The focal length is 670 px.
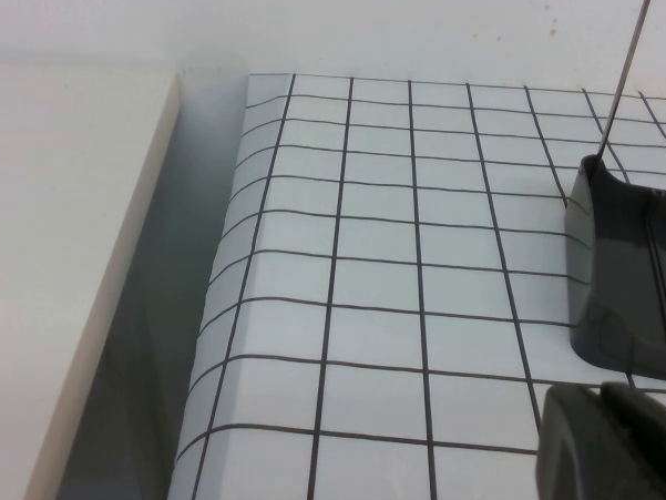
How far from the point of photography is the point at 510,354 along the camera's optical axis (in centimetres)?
35.7

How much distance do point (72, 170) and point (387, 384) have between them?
30.4cm

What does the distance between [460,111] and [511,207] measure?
0.500 feet

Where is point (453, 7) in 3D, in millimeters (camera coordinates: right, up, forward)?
(106, 213, 597)

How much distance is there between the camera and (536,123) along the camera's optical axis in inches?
22.73

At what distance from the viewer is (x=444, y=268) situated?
41.3 centimetres

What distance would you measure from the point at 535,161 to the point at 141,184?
30.3 centimetres

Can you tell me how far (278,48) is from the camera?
63.1 cm

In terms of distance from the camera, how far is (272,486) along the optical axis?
289mm

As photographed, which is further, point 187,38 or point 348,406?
point 187,38

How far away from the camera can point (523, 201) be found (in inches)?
18.82

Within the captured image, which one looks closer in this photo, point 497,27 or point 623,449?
point 623,449

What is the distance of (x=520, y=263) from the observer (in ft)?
1.377

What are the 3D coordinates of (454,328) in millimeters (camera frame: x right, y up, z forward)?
(68, -44, 371)

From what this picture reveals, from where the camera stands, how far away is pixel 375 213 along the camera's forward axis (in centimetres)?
45.9

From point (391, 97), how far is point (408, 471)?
39.3cm

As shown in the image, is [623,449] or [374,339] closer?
[623,449]
